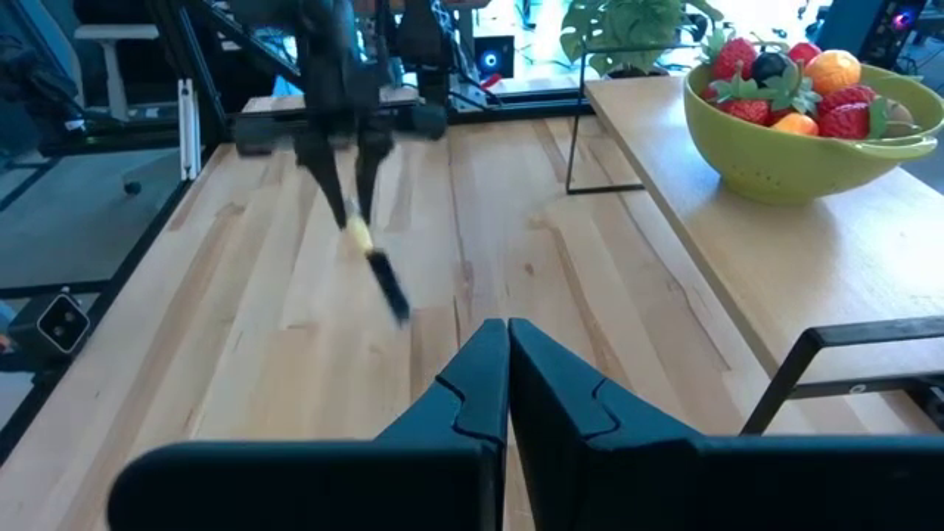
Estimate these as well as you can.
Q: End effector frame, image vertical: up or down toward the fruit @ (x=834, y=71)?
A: up
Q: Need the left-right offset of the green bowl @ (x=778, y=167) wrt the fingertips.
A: right by 6.9 in
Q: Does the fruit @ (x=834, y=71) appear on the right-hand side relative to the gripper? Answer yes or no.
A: yes
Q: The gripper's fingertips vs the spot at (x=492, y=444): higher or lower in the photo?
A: higher
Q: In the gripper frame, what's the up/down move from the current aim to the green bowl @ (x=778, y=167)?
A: up by 0.4 in
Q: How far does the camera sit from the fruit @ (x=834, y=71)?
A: 11.4 in
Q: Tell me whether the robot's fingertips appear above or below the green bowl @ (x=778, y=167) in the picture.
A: below
